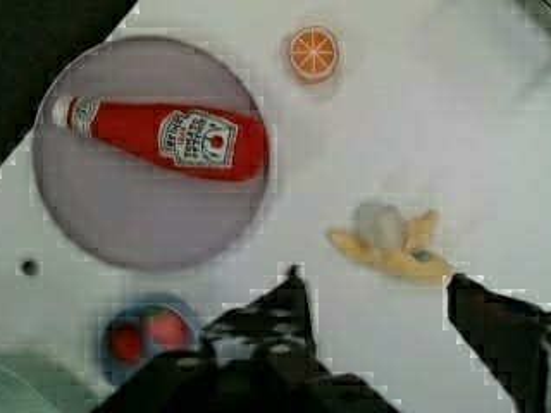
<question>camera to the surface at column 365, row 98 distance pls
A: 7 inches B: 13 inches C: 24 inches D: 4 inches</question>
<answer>C: 24 inches</answer>
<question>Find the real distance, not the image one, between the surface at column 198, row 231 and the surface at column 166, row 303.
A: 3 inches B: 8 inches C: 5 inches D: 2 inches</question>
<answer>A: 3 inches</answer>
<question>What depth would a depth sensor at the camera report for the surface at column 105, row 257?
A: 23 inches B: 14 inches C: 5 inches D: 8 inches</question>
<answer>A: 23 inches</answer>
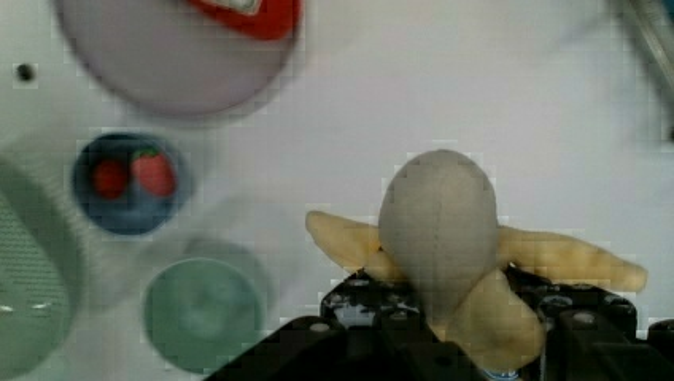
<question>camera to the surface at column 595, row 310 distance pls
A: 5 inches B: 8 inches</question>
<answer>A: 5 inches</answer>
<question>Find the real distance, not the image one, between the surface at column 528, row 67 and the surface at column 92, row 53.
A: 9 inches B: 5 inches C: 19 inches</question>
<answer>C: 19 inches</answer>
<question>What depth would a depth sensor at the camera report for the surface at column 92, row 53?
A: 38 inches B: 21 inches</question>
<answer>B: 21 inches</answer>
